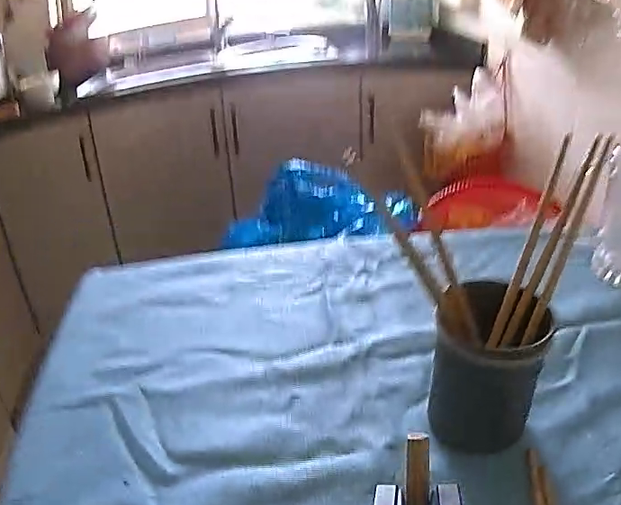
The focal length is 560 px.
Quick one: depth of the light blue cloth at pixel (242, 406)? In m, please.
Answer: about 0.429 m
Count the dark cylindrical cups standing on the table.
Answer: There is one dark cylindrical cup on the table.
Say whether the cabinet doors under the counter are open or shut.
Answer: The cabinet doors under the counter are shut.
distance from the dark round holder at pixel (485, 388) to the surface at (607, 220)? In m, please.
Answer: about 0.334 m
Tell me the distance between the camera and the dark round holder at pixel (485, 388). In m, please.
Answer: about 0.333 m
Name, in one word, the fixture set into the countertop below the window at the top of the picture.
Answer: Sink
